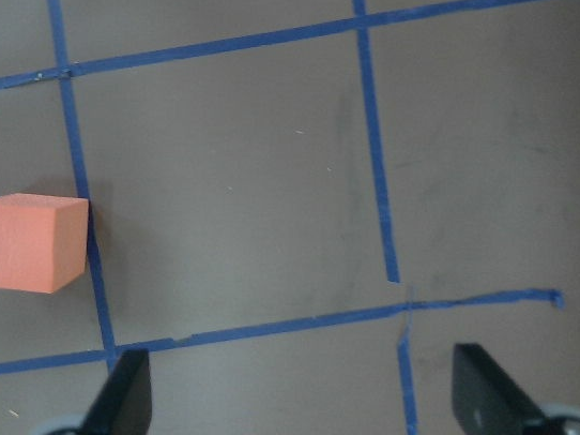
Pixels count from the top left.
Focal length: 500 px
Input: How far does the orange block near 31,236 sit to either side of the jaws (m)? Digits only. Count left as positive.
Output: +0.176
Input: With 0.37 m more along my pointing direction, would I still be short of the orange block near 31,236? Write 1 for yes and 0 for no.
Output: 0
